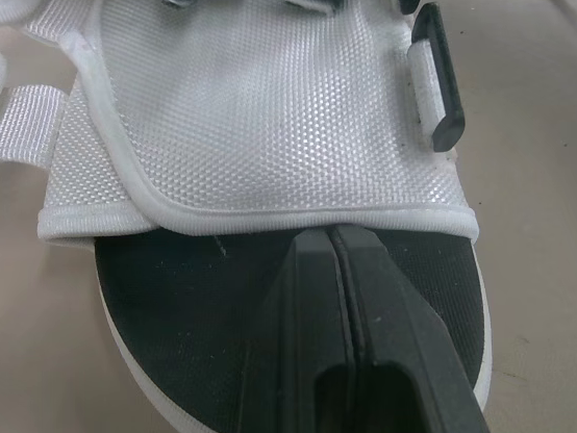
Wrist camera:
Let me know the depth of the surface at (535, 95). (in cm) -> It's about 15.5 centimetres away.
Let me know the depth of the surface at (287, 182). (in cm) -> It's about 9.3 centimetres away.
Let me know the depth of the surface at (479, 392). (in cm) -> It's about 8.6 centimetres away.
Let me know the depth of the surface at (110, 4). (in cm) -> It's about 11.4 centimetres away.
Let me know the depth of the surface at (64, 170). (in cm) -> It's about 10.2 centimetres away.
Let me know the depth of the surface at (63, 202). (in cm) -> It's about 9.8 centimetres away.
